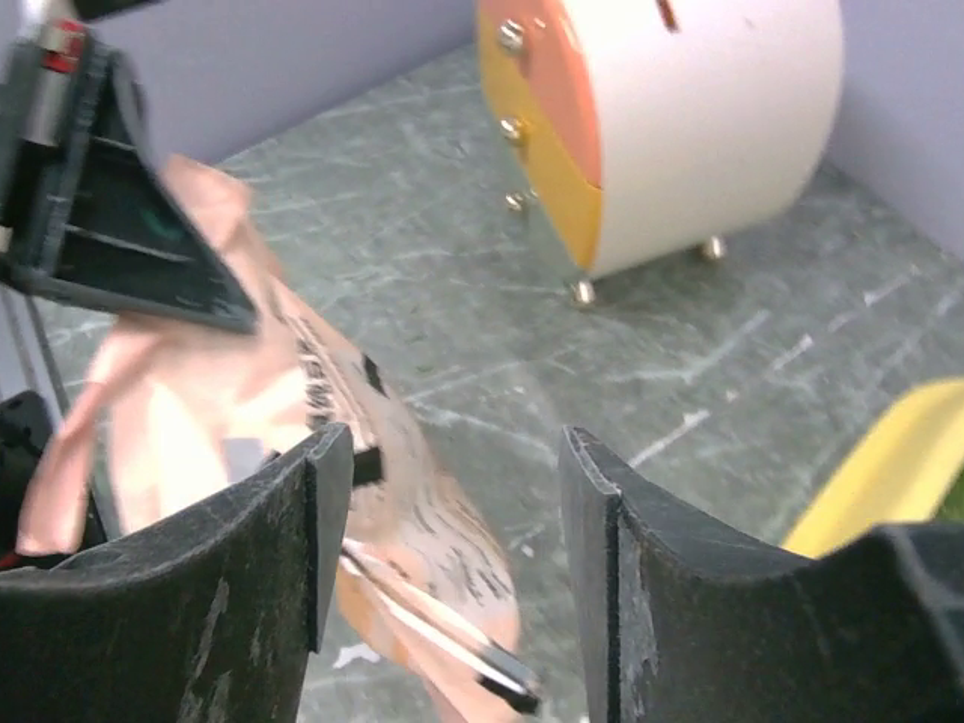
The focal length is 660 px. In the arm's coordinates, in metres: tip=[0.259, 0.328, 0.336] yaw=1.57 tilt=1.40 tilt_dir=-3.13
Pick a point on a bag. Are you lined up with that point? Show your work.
Bag: at (213, 398)
Going straight down, the gripper lands at: (510, 636)
Error right in the image ≈ -0.115 m
Error up in the image ≈ 0.065 m
Image right, in the arm's axes = (cos(yaw), sin(yaw)) = (cos(1.57), sin(1.57)) = (0.001, 1.000)
Image up, in the arm's axes = (-sin(yaw), cos(yaw)) = (-1.000, 0.001)
Move = error right × image right + error up × image up = -0.115 × (0.001, 1.000) + 0.065 × (-1.000, 0.001) = (-0.065, -0.115) m
Target = tip + move = (0.259, 0.328) + (-0.065, -0.115) = (0.194, 0.213) m
Length of the move = √((-0.065)² + (-0.115)²) = 0.132 m
Lined up (within 0.02 m)? 0.132 ≥ 0.02, so no
